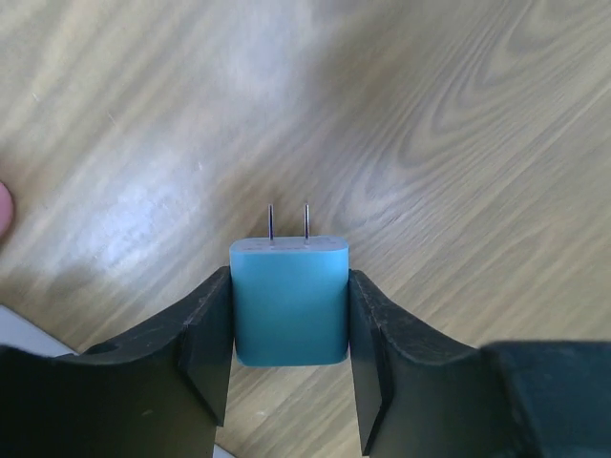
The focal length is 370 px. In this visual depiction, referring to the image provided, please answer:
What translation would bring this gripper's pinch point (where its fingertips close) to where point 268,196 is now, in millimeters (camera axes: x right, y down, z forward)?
(-11, -32, 9)

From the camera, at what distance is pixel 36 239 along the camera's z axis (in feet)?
0.492

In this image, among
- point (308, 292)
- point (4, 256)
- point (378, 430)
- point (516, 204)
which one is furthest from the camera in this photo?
point (516, 204)

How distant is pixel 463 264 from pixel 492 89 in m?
0.080

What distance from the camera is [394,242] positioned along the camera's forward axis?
17.0 cm

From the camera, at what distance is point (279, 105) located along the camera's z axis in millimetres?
151

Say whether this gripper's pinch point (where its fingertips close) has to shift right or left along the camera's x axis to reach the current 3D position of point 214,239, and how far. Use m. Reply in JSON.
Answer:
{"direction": "left", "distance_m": 0.034}

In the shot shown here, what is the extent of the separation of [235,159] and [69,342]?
4.21 inches

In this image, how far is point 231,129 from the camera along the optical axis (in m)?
0.151

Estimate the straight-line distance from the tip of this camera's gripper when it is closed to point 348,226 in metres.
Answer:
0.035

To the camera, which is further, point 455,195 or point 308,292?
point 455,195

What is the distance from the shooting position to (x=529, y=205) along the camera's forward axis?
0.175 metres

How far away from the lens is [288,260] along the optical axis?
122mm

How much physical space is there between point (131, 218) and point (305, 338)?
0.287 feet

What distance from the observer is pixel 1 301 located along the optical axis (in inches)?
6.02

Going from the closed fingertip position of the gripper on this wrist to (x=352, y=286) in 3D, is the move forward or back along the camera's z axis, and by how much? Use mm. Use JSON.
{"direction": "back", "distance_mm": 25}

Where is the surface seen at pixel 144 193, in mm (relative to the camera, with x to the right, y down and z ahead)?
(-67, -17, 152)

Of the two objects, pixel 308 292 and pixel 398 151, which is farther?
pixel 398 151

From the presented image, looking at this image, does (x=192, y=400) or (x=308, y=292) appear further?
(x=308, y=292)

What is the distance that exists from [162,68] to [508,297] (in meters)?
0.187

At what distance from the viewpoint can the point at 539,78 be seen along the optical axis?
0.534ft

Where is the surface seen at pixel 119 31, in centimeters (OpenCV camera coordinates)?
(-7.0, -7.6, 13.8)

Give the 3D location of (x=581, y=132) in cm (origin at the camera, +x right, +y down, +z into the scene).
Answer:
(12.7, -4.7, 17.1)

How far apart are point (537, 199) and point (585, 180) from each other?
0.026 metres

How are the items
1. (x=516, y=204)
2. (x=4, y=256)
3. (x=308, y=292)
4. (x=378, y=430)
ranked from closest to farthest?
(x=378, y=430) → (x=308, y=292) → (x=4, y=256) → (x=516, y=204)

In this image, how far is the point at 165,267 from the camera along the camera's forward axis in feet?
0.522
